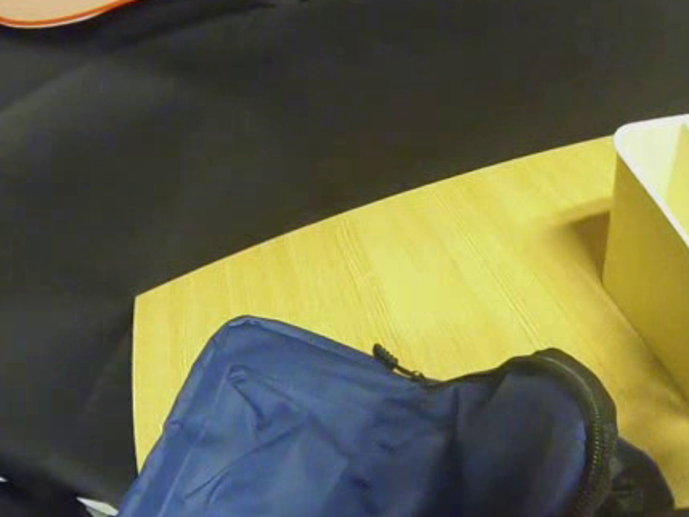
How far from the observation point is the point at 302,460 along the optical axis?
34.4 cm

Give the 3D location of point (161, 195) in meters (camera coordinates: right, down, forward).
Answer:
(-0.211, -0.085, 0.557)

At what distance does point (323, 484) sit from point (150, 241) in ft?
1.321

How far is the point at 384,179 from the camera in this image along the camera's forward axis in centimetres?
63.0

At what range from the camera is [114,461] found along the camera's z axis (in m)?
0.651

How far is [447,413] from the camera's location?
0.357m

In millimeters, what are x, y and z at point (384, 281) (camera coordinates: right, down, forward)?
(44, 29, 570)

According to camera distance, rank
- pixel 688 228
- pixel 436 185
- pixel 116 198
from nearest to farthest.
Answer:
pixel 688 228, pixel 116 198, pixel 436 185

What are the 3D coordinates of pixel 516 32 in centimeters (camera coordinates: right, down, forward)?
(16.1, -28.4, 48.8)

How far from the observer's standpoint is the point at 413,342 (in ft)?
1.640

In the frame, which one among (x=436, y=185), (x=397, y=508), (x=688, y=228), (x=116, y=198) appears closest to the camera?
(x=397, y=508)

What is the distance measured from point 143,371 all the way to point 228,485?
287 mm

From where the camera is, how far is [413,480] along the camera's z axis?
0.323 meters

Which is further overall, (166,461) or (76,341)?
(76,341)

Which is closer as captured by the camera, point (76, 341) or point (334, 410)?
point (334, 410)

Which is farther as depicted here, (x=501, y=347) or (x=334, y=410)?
(x=501, y=347)

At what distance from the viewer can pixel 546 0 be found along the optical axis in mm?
456

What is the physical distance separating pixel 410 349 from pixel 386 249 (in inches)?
6.30

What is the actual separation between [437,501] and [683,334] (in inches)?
9.94

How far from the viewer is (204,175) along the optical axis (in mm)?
555

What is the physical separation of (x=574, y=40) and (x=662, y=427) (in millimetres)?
485

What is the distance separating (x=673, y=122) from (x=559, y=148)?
26.7cm

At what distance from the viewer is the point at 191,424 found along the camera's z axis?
1.211 feet
